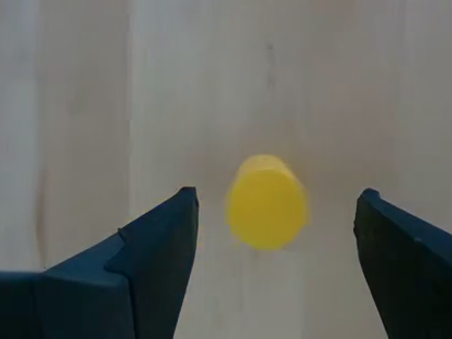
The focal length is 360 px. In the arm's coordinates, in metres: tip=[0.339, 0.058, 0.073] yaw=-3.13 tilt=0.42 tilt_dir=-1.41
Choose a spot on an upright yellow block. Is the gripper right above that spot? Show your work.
Upright yellow block: at (266, 202)
Going straight down, the gripper lands at: (274, 203)
Error right in the picture ≈ -0.003 m
Error up in the picture ≈ 0.000 m
Picture right, in the arm's axes = (cos(yaw), sin(yaw)) = (cos(-3.13), sin(-3.13)) = (-1.000, -0.012)
Picture up, in the arm's axes = (-sin(yaw), cos(yaw)) = (0.012, -1.000)
Move = error right * picture right + error up * picture up = -0.003 * (-1.000, -0.012) + 0.000 * (0.012, -1.000) = (0.003, 0.000) m
Target = tip + move = (0.339, 0.058) + (0.003, 0.000) = (0.342, 0.058) m
Distance to move = sqrt(0.003^2 + 0.000^2) = 0.003 m
Lined up (within 0.02 m)? 0.003 < 0.02, so yes
